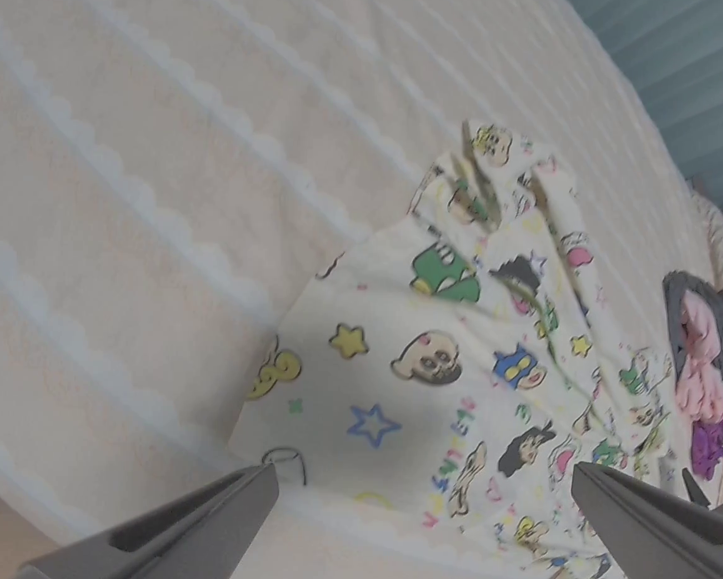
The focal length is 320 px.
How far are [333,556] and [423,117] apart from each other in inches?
13.08

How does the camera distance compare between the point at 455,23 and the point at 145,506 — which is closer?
the point at 145,506

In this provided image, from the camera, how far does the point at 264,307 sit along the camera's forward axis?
18.0cm

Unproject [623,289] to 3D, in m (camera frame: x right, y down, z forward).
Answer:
(0.362, -0.005, 0.361)

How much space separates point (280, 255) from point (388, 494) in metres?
0.142

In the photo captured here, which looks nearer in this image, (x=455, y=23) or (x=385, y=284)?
(x=385, y=284)

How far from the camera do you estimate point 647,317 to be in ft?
1.262

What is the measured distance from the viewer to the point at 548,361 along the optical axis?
245 mm

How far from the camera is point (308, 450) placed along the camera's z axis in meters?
0.161

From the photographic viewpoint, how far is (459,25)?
33.9 centimetres

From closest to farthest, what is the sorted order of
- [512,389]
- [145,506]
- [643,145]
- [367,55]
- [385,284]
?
[145,506], [385,284], [512,389], [367,55], [643,145]

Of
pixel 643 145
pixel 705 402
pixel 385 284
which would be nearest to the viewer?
pixel 385 284

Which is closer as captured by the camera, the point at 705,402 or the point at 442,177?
the point at 442,177

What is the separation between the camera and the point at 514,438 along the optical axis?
0.693ft

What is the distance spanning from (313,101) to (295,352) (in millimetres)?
178

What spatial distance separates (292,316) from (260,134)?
12.1cm

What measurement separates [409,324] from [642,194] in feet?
2.126

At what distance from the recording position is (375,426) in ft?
0.559

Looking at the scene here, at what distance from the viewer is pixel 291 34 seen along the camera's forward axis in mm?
230

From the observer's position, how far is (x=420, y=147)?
0.255m

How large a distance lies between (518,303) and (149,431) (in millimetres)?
243

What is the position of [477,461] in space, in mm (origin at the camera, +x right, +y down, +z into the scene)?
(70, 109, 178)

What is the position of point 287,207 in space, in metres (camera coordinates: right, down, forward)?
(-0.046, -0.050, 0.199)
